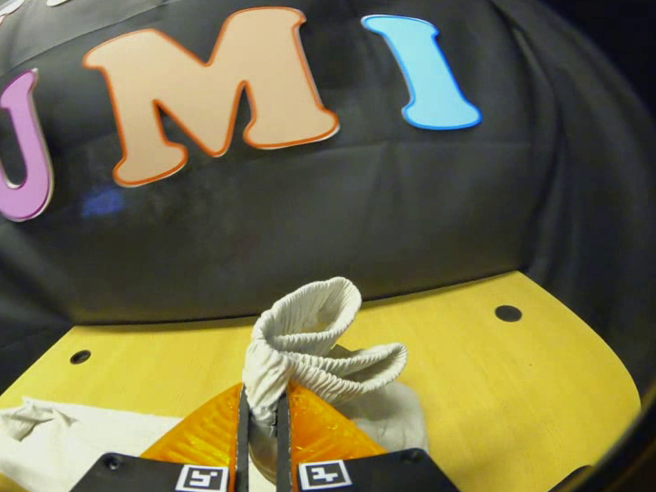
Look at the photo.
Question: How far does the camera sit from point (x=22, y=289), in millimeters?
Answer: The depth is 428 mm.

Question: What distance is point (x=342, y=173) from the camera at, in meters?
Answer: The depth is 0.47 m.

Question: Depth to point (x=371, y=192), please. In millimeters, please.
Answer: I'd estimate 498 mm.

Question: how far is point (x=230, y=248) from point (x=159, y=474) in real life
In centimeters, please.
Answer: 48 cm

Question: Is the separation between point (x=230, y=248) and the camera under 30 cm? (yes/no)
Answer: no

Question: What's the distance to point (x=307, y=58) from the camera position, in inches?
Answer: That's 14 in.

